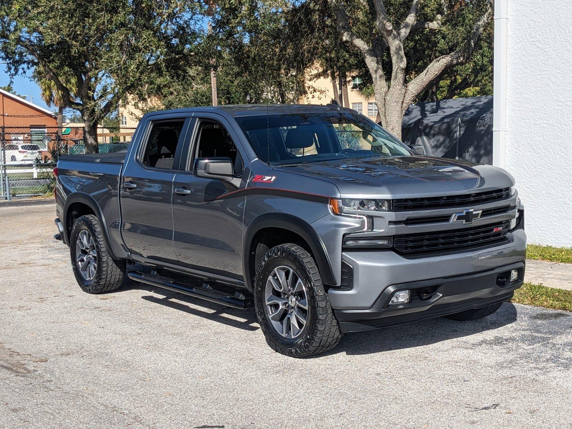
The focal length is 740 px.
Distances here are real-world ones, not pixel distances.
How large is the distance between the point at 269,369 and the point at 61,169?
459 centimetres

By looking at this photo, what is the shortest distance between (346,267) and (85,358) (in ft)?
7.53

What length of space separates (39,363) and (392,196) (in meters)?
3.04

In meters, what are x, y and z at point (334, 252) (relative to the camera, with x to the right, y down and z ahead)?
(0.34, 0.27, 5.26)

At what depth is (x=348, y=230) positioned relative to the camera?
521cm

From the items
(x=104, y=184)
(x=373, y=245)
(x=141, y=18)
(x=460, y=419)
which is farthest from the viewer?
(x=141, y=18)

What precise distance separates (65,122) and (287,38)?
51699mm

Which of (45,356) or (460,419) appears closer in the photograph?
(460,419)

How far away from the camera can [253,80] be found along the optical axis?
72.8ft

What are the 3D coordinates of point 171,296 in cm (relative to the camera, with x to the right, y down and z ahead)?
(-130, 93, 834)

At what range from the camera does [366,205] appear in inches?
206

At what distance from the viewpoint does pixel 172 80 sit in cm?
2422

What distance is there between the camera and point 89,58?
22375 mm

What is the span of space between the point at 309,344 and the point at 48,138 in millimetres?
20770

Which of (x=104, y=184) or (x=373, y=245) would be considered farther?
(x=104, y=184)

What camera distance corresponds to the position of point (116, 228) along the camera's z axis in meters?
7.87

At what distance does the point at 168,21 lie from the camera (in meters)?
21.5

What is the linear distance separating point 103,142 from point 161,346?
48042 mm

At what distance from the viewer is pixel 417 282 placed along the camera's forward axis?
17.3 feet

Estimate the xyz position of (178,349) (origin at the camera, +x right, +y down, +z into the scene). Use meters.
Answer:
(-0.89, 1.12, 6.12)

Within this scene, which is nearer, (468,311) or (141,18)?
(468,311)

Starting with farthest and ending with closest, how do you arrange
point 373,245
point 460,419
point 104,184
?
1. point 104,184
2. point 373,245
3. point 460,419

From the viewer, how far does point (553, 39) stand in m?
10.5
